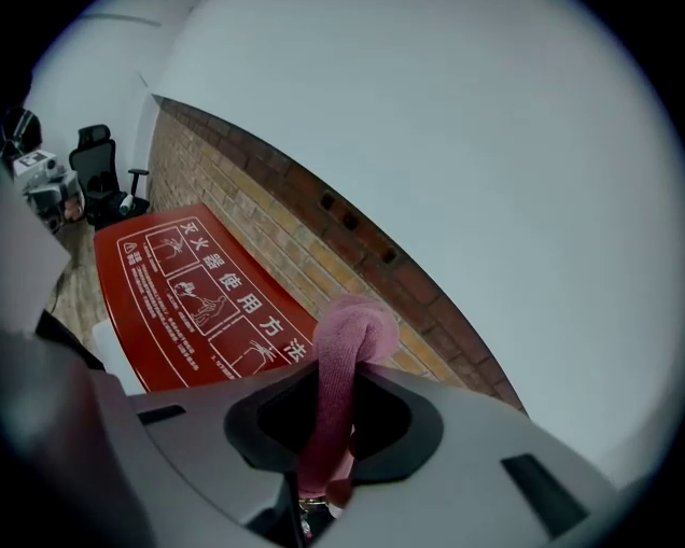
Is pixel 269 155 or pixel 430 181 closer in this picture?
pixel 430 181

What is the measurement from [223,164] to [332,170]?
56.5cm

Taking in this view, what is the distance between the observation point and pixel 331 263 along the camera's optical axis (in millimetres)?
423

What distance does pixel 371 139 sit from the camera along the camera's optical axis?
18.8cm

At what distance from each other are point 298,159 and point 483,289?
0.338 metres

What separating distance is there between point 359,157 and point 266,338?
259 mm

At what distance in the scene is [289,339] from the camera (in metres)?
0.176

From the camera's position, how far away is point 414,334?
15.36 inches

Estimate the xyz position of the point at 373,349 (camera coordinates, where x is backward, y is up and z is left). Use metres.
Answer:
(-0.097, -0.048, -0.020)

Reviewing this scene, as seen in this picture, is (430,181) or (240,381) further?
(430,181)

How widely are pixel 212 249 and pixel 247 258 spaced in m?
0.051

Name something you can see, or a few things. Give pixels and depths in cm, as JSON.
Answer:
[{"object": "lid", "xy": [200, 300], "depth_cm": 14.0}, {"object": "cloth", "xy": [348, 353], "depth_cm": 8.5}]

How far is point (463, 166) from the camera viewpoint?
15.8 cm

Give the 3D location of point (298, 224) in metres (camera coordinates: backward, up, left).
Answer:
(-0.425, 0.135, 0.118)

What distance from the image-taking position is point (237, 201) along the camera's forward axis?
490mm

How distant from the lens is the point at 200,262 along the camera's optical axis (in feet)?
0.545

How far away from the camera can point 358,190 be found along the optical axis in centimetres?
21.5

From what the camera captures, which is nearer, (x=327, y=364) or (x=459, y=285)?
(x=327, y=364)
